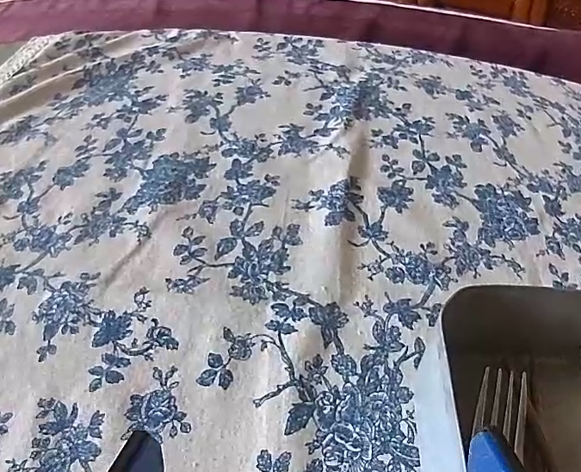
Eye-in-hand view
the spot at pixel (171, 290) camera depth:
27.8 cm
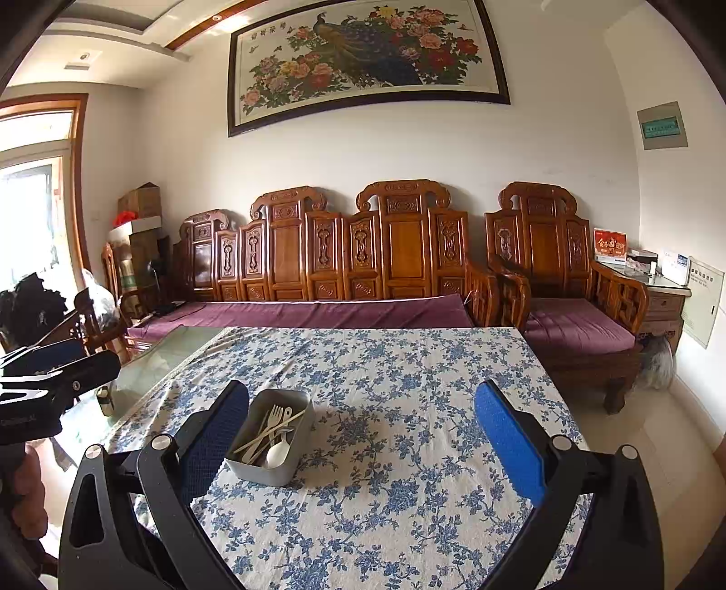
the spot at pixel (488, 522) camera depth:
27.8 cm
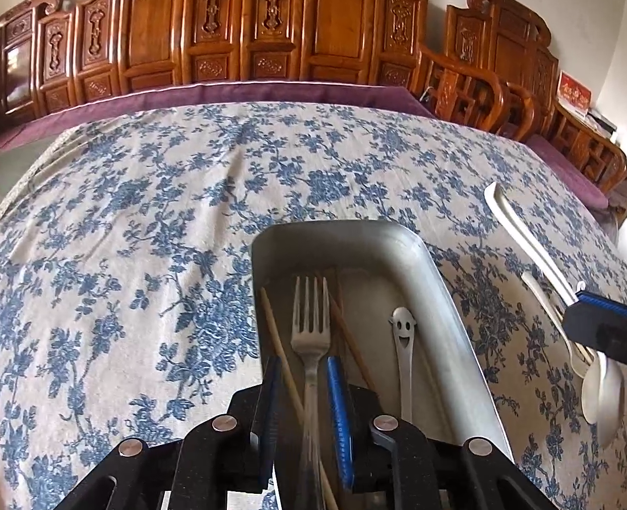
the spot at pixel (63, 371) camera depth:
16.2 cm
